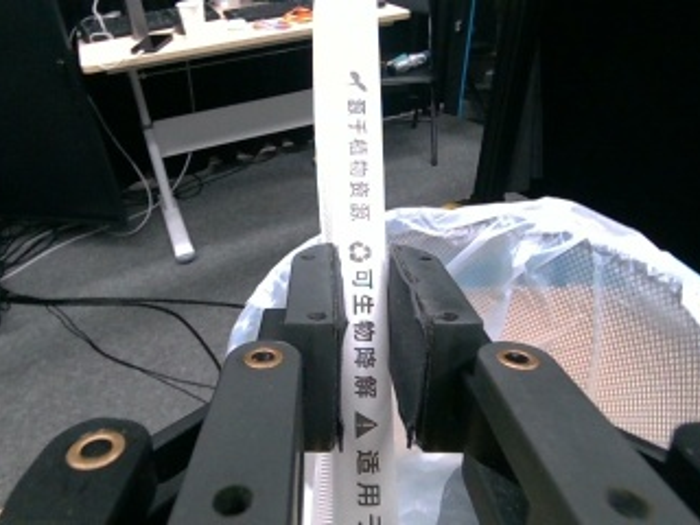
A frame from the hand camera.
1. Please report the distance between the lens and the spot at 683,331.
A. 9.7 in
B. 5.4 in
A. 9.7 in
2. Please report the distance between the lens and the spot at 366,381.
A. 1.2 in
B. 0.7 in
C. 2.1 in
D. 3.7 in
D. 3.7 in
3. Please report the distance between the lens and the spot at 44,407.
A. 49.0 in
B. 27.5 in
A. 49.0 in
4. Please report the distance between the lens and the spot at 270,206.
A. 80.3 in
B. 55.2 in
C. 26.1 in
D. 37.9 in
A. 80.3 in
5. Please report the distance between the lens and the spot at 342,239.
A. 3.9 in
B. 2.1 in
A. 3.9 in
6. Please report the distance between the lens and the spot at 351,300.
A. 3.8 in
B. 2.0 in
A. 3.8 in
